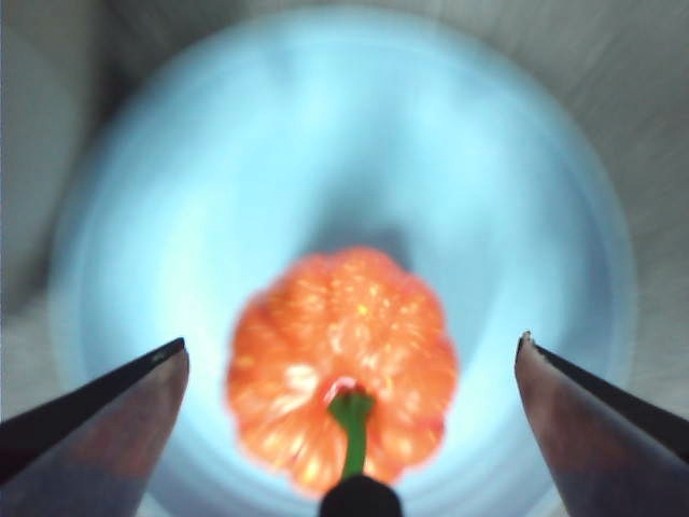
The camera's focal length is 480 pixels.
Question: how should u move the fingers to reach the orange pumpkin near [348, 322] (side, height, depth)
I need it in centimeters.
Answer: 0.1 cm left, 0.4 cm up, 0.9 cm forward

